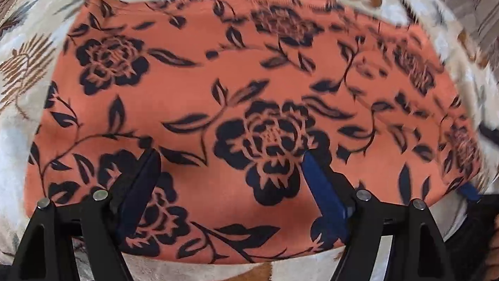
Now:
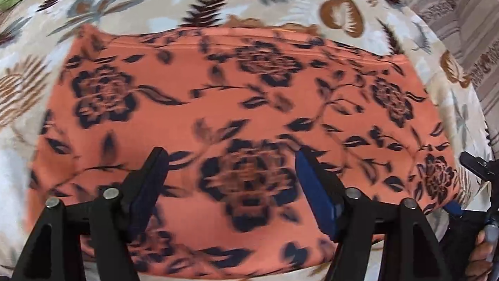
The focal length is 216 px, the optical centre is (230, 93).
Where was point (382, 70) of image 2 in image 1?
[402, 39]
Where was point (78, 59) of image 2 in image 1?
[84, 27]
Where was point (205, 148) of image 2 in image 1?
[223, 110]
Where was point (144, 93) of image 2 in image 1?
[155, 56]
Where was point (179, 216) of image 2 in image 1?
[193, 188]
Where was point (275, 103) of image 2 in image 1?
[296, 64]
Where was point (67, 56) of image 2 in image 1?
[73, 25]
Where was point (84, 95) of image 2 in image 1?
[90, 63]
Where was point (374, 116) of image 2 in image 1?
[398, 82]
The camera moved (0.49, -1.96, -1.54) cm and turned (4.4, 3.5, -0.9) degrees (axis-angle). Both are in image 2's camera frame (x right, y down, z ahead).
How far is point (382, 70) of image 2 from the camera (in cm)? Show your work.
Same point in image 1: (402, 39)
Lens distortion: too large to triangulate
Estimated depth: about 25.7 cm
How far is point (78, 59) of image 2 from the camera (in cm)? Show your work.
Same point in image 1: (84, 27)
Lens distortion: too large to triangulate
Estimated depth: about 19.0 cm
